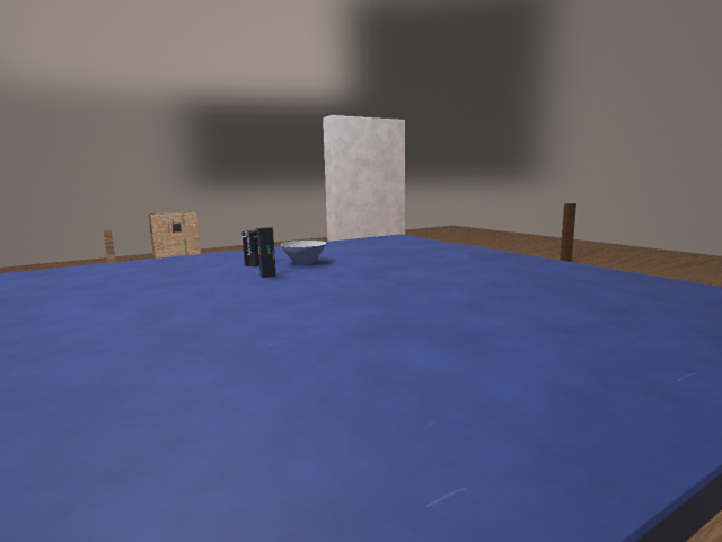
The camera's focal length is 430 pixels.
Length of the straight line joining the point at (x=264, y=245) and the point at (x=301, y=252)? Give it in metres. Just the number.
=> 0.092
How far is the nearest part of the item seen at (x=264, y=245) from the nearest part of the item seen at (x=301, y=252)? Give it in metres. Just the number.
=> 0.060
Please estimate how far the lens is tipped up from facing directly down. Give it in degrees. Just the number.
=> 78
